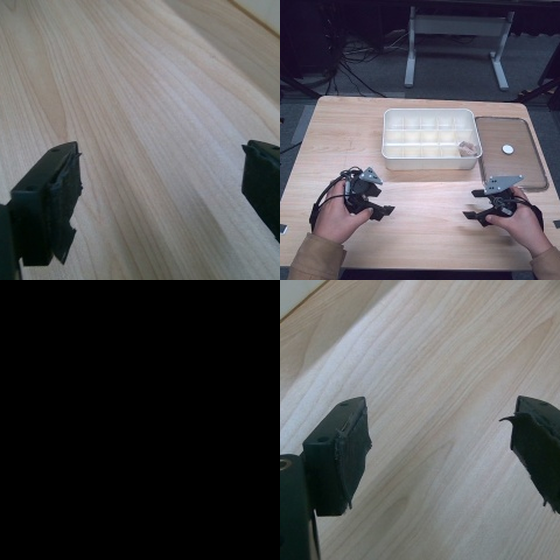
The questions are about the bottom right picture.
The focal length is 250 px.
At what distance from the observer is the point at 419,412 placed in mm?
178

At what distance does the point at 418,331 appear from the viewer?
0.195m

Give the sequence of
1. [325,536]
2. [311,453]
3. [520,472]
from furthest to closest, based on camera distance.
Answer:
[520,472] → [325,536] → [311,453]

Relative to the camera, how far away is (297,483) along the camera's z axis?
0.216 ft

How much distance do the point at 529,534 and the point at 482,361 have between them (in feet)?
0.419

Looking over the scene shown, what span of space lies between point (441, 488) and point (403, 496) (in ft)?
0.084

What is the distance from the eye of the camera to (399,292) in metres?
0.203

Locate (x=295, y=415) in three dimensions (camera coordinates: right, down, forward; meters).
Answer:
(-0.082, -0.003, 0.167)

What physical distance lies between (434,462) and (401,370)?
70 millimetres

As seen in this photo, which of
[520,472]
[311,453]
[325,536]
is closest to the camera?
[311,453]

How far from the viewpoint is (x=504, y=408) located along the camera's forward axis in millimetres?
187

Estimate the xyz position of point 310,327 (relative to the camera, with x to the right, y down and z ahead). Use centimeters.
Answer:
(-8.0, -6.8, 18.5)

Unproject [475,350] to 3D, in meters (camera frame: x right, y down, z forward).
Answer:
(0.043, -0.054, 0.197)

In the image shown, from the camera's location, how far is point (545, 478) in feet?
0.278

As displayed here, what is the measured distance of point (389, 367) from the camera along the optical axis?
0.184 metres

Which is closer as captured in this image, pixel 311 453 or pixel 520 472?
pixel 311 453

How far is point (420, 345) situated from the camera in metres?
0.192

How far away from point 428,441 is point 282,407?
0.325 ft

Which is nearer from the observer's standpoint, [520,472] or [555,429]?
[555,429]

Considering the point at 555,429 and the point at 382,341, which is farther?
the point at 382,341

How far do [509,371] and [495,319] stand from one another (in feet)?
0.157

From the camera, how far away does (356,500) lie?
158 millimetres

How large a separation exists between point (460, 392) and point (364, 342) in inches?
3.14
